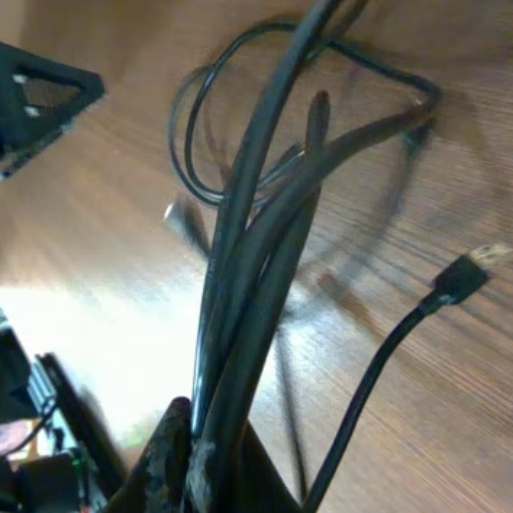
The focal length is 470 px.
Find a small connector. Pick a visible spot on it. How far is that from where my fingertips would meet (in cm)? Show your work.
Where the fingertips would meet: pixel (212, 431), depth ~ 9.5 cm
Small connector: pixel (464, 277), depth ~ 22.8 cm
Forward = object depth - fingertip depth = 22.8 - 9.5 = 13.3 cm
Right of the fingertips ~ 12.3 cm
Down from the fingertips ~ -2.6 cm
Distance = sqrt(forward**2 + right**2 + down**2) = sqrt(13.3**2 + 12.3**2 + (-2.6)**2) = 18.3 cm
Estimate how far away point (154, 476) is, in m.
0.064
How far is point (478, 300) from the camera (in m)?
0.224
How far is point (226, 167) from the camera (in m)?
0.371
